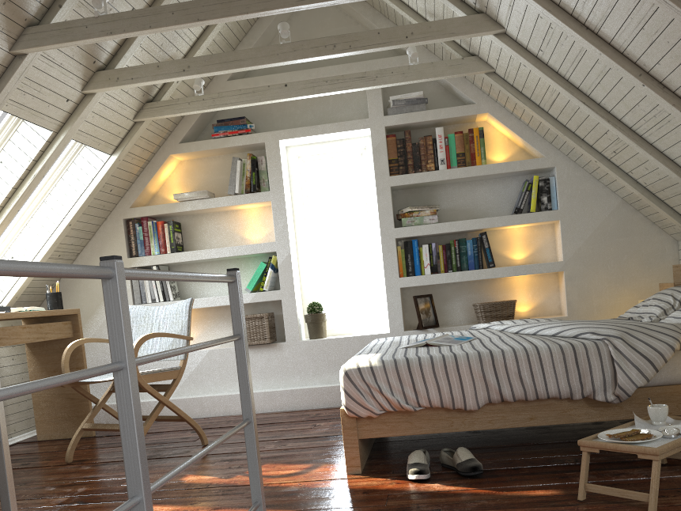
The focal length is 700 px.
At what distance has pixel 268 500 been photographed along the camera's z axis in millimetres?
2451

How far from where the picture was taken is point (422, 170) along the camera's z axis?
4590 mm

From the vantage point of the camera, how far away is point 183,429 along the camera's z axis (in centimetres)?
420

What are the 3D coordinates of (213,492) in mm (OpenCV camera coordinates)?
(-498, 926, 2643)

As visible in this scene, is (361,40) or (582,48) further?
(361,40)

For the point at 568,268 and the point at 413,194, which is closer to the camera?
the point at 568,268

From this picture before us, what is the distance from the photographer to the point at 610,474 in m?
2.34

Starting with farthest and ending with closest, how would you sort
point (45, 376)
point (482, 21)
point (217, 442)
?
point (45, 376), point (482, 21), point (217, 442)

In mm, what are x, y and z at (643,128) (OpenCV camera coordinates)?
(1371, -568, 3230)

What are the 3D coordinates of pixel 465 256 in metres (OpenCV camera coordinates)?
(0.81, 0.01, 4.53)

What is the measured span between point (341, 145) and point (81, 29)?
6.91 ft

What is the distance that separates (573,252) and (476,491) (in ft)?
8.04

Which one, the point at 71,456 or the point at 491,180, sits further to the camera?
the point at 491,180

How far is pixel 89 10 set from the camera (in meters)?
3.33

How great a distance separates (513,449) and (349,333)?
6.70 ft

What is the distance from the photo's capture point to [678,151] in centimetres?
317

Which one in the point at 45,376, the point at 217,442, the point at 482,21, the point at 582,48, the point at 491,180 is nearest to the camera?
the point at 217,442

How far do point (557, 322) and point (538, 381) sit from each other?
21.8 inches

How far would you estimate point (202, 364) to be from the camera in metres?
4.69

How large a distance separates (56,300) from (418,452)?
2639 mm

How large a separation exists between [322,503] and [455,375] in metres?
0.70

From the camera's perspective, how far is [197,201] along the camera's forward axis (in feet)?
15.6

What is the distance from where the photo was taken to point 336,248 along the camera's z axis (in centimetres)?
496
